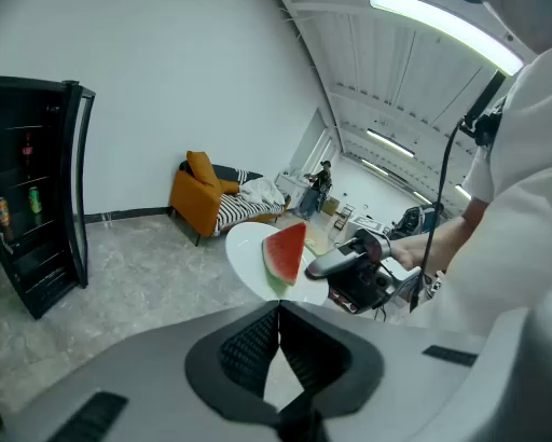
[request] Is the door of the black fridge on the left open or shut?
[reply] Open
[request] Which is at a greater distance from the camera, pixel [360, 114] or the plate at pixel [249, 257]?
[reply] pixel [360, 114]
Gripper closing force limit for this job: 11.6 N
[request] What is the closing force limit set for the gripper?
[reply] The gripper's closing force limit is 11.6 N.
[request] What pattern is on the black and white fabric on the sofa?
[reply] Stripes
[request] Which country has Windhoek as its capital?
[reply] Namibia
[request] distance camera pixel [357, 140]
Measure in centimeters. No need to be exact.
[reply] 409 cm
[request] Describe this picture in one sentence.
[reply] A wide-angle view past a dark gripper shows a slice of watermelon on a white plate in a bright room, with a sofa, an open drinks fridge and people in view.
